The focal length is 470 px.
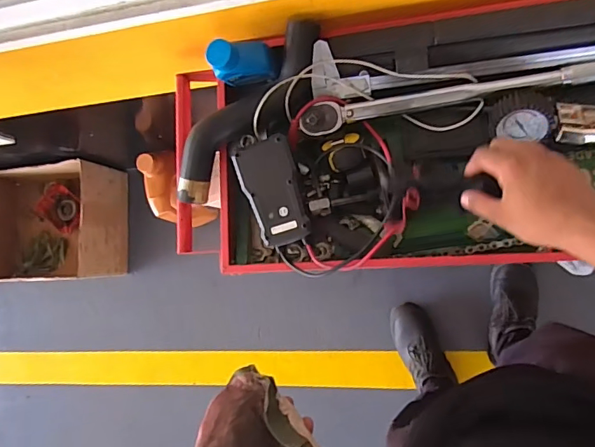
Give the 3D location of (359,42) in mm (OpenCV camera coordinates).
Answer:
(83, -243, 632)

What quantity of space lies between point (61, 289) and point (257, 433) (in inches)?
52.45

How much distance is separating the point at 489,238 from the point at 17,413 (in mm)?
1659

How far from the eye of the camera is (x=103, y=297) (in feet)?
5.27

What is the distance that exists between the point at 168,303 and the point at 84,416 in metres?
0.47

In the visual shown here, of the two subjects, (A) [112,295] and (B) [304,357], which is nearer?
(B) [304,357]

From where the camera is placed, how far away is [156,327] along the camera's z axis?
1628 millimetres

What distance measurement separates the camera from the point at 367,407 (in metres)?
1.27

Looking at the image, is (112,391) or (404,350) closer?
(404,350)

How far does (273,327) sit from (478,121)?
1.09 metres

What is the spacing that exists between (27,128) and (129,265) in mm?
531

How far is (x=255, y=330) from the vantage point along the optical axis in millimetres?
1540

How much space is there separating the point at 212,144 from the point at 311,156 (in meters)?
0.15

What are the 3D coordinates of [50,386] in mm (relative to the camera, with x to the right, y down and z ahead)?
(-831, 546, 1588)

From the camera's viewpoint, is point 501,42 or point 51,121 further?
point 51,121

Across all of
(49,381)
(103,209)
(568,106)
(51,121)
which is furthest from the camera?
(49,381)

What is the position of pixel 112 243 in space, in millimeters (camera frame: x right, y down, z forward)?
(-574, 60, 1458)

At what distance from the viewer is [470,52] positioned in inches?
24.24

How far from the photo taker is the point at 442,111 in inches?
25.22

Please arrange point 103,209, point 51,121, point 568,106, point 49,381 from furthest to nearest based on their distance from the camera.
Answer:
1. point 49,381
2. point 103,209
3. point 51,121
4. point 568,106

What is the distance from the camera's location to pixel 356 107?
65.9 centimetres

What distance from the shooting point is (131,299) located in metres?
1.61

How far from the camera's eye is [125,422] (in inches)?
63.19
